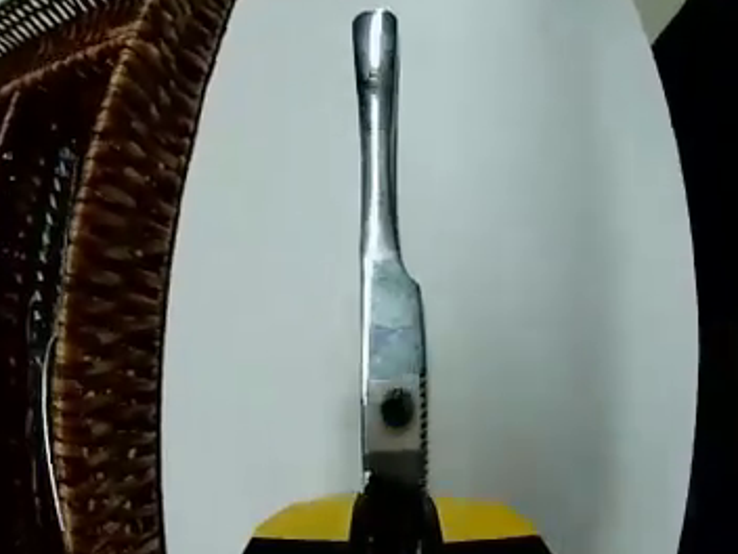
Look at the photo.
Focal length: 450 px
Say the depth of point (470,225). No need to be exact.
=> 145 millimetres
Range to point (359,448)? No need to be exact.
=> 136 millimetres
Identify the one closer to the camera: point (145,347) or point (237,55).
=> Point (145,347)
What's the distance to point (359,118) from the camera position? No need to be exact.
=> 160 millimetres
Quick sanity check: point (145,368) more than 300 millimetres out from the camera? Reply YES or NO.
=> NO
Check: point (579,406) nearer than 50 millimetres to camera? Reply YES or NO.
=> NO
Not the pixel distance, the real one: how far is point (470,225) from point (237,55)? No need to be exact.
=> 130 millimetres
